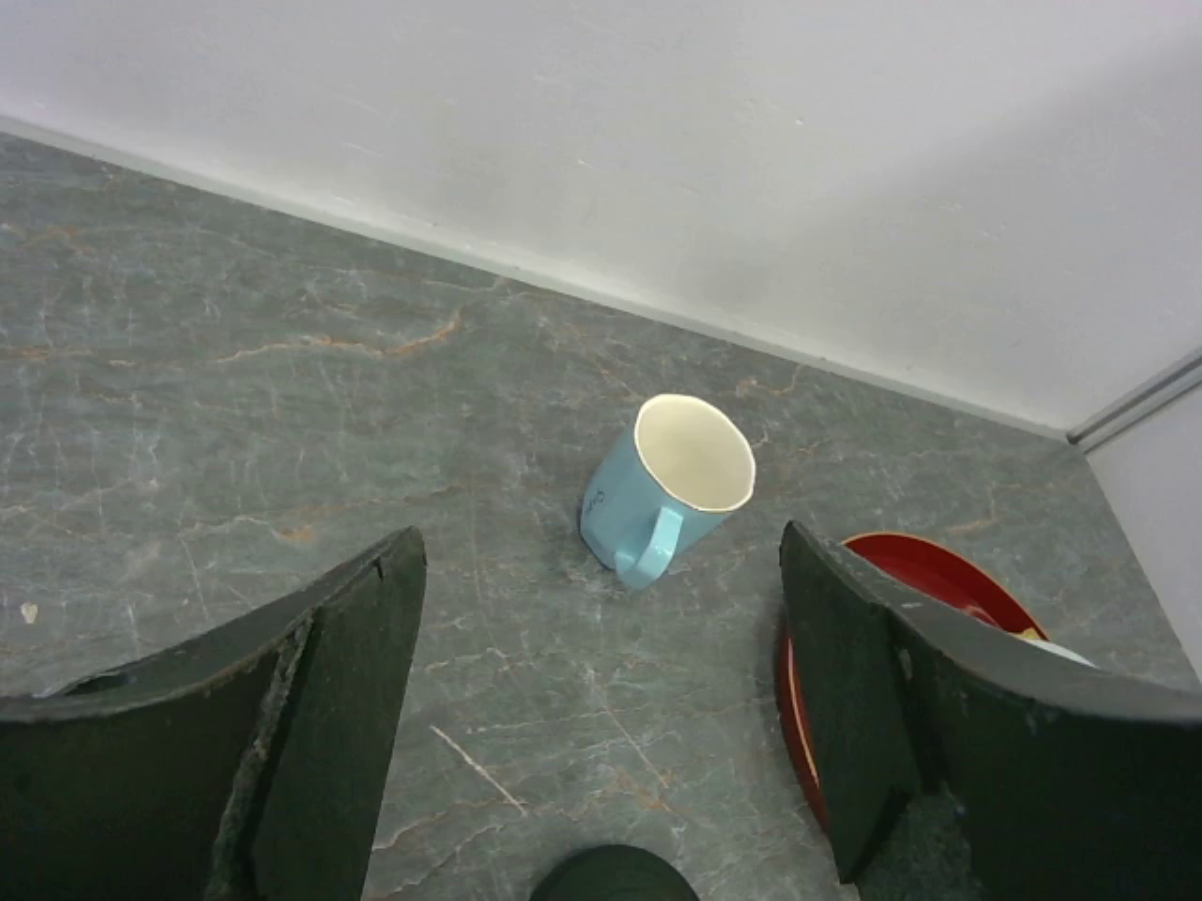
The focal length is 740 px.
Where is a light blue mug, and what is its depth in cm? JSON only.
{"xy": [678, 470], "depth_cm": 47.4}
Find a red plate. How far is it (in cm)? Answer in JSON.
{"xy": [915, 562], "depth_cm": 62.5}
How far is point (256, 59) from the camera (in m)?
0.494
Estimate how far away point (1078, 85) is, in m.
0.551
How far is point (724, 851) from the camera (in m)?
0.426
